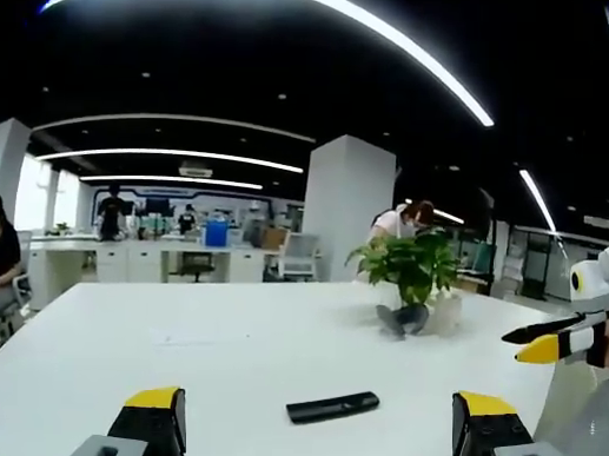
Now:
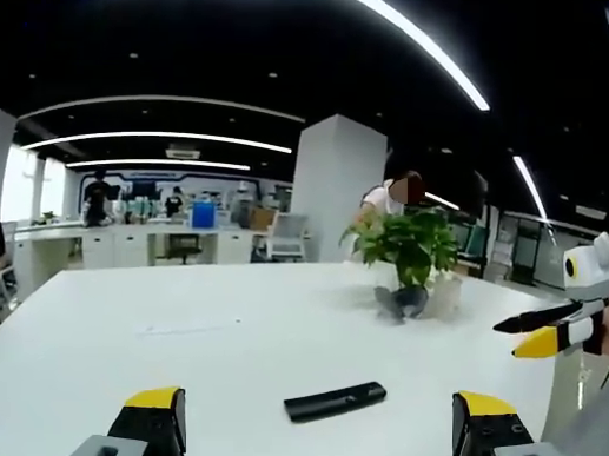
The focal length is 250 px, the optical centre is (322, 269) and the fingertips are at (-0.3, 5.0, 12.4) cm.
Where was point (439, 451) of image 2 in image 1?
out of view
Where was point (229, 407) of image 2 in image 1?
[234, 410]
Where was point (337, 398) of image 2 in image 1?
[335, 405]
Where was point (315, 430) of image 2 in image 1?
[315, 433]
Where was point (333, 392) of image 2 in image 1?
[332, 400]
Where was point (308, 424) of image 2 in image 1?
[308, 427]
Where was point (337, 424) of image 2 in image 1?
[336, 428]
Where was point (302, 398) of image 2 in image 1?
[303, 403]
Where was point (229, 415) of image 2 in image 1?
[234, 417]
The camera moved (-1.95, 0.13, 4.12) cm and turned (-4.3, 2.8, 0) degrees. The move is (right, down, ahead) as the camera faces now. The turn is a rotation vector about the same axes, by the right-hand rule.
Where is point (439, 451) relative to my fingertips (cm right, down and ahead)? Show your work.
In image 1: out of view, so can't triangulate
Depth by eye ≈ 22.3 cm
Right of the camera ≈ 14.6 cm
Down from the camera ≈ 22.8 cm
Offset = (right, down, depth) − fingertips = (14.6, 22.8, 22.3) − (-0.3, 5.0, 12.4) = (14.9, 17.8, 9.9) cm
Would the fingertips close on that exact spot? no
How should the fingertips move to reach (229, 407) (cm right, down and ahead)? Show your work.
In image 1: (234, 410)
Lens distortion: too large to triangulate
Depth by eye ≈ 27.9 cm
Right of the camera ≈ -12.5 cm
Down from the camera ≈ 18.4 cm
Offset = (right, down, depth) − fingertips = (-12.5, 18.4, 27.9) − (-0.3, 5.0, 12.4) = (-12.2, 13.4, 15.5) cm
Would the fingertips close on that exact spot? no
